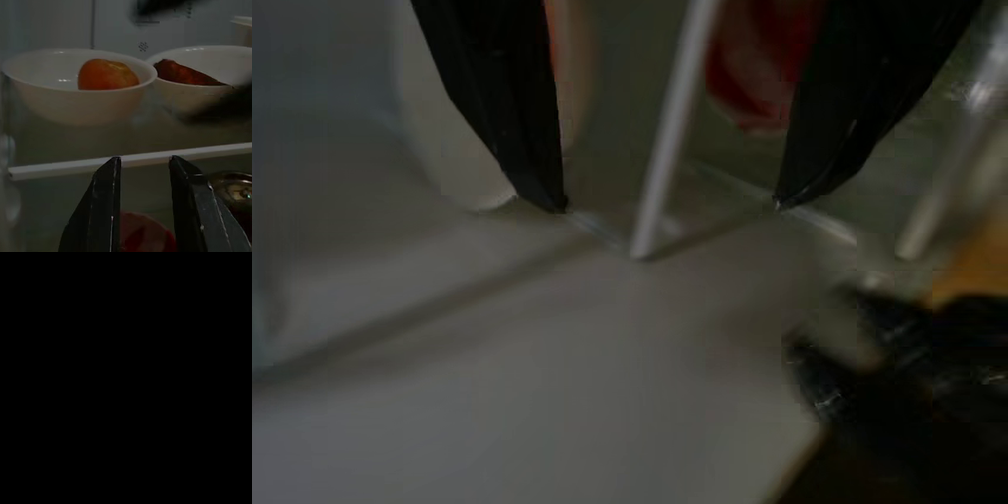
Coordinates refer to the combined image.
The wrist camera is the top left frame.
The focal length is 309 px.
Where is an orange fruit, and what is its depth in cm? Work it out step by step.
Pixel: (106, 73)
Endpoints: (78, 74), (135, 74)
Apparent size = 135 - 78 = 57 px
Real size ≈ 5.9 cm
Distance from the camera = focal length · real size / apparent size = 309 · 5.9 / 57 = 32.0 cm
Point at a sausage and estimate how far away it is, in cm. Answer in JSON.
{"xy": [182, 74], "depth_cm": 37.9}
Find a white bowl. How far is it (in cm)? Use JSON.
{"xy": [73, 106], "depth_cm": 28.1}
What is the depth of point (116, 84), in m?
0.303
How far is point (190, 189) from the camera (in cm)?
8.1
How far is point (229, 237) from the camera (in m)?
0.069
